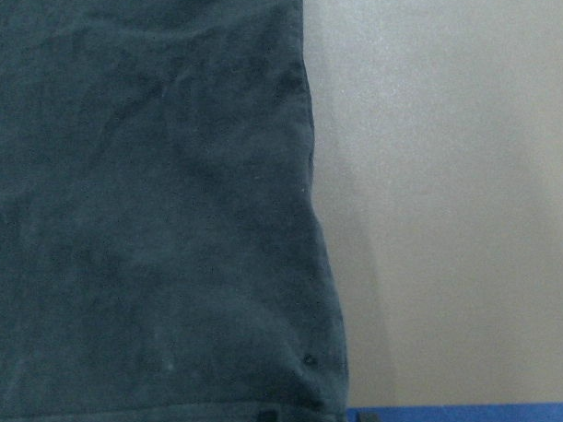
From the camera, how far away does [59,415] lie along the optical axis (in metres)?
0.17

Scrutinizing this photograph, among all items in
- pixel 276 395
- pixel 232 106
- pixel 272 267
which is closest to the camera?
pixel 276 395

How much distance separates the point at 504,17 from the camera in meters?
0.22

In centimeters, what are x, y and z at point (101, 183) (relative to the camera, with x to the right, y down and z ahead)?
(-8.5, -1.3, 20.1)

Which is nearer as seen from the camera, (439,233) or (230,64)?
(439,233)

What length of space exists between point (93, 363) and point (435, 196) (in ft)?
0.54

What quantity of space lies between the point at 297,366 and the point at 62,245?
118mm

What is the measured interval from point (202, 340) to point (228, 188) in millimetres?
66

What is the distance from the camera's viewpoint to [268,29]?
21.7cm

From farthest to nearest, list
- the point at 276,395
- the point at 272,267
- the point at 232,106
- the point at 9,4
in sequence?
the point at 9,4 → the point at 232,106 → the point at 272,267 → the point at 276,395

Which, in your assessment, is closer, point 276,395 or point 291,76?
point 276,395

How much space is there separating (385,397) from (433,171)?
99 mm

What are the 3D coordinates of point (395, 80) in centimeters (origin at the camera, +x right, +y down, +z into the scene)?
(5.7, -6.5, 21.0)

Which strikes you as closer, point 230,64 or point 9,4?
point 230,64

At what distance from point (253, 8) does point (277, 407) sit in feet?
0.62

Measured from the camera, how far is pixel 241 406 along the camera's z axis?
0.523 ft

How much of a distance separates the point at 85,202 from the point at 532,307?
0.20 metres

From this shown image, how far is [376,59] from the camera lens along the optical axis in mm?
214

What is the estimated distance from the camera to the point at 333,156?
7.89 inches

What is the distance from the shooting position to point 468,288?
179 mm

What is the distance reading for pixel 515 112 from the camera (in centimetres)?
20.1

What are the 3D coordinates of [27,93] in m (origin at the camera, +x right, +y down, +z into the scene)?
(-0.132, -0.061, 0.220)

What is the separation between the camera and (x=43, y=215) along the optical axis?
0.20 meters
